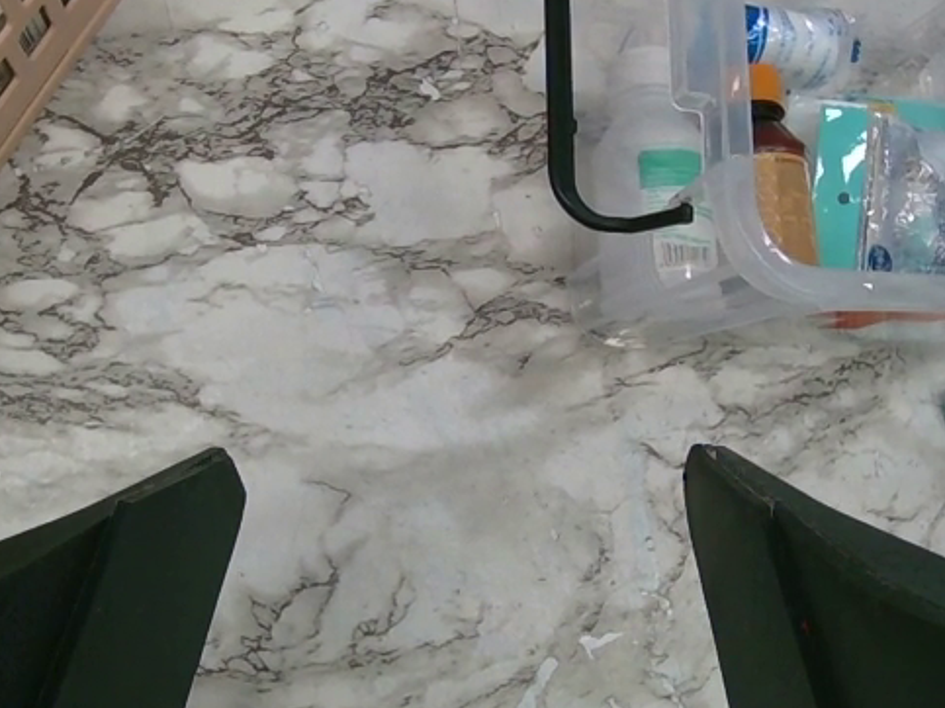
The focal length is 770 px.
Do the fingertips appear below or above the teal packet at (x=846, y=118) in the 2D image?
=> below
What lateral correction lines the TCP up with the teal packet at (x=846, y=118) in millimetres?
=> right 151
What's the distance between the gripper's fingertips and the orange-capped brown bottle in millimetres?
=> 202
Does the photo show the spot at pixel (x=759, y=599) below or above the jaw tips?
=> below
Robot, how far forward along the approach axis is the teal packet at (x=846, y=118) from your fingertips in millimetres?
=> 194
